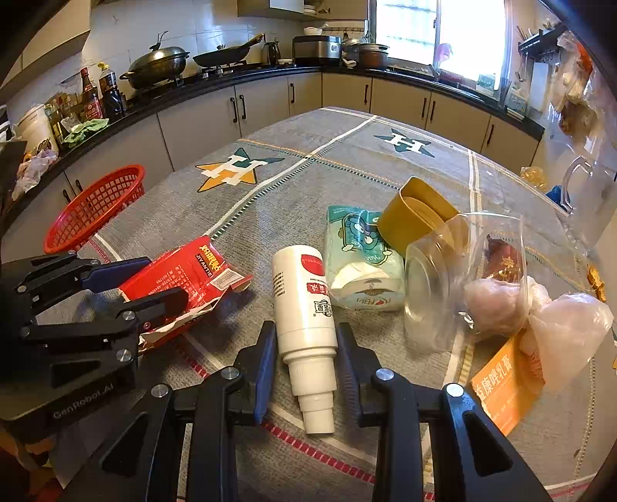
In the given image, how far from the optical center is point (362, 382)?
2.95 inches

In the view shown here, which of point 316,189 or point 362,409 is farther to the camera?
point 316,189

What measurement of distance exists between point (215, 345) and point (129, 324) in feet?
0.17

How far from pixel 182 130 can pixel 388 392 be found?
100.5 cm

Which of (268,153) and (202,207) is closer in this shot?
(202,207)

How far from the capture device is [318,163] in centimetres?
25.9

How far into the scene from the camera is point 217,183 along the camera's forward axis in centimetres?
23.6

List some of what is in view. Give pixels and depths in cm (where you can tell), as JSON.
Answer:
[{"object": "clear plastic jar", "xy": [436, 282]}, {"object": "pale green tissue pack", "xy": [359, 259], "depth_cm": 14.3}, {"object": "orange paper box", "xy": [505, 386]}]

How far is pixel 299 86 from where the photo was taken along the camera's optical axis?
1.10m

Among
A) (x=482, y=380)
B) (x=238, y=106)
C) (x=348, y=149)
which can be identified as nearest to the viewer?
(x=482, y=380)

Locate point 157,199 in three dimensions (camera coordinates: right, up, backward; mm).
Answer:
(-163, 75, -219)

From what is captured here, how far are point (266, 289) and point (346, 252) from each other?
0.182 ft

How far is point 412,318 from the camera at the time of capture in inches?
5.25

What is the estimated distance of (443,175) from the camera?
10.21 inches

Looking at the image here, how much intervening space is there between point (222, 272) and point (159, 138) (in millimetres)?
848

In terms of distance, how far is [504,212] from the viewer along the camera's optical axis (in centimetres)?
21.5

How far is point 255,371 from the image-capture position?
0.266 feet

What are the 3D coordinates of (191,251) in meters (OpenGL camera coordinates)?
(-0.075, 0.010, -0.145)
